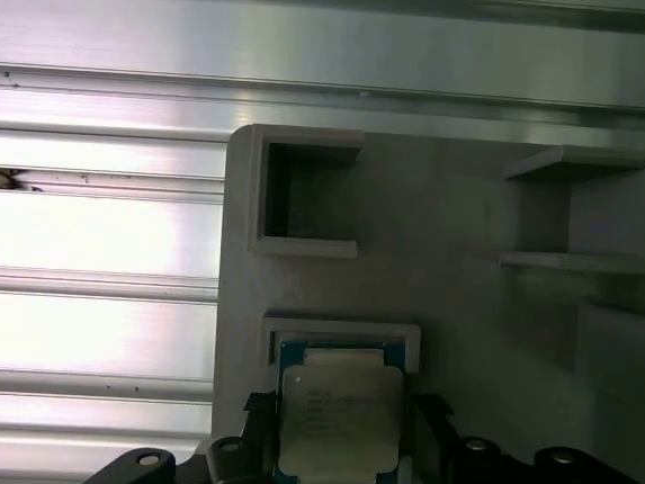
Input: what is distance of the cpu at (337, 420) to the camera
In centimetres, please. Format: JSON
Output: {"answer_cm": 15.4}
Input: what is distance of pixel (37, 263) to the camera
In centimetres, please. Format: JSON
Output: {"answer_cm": 17.3}
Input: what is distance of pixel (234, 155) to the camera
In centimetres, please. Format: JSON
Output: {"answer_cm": 16.8}
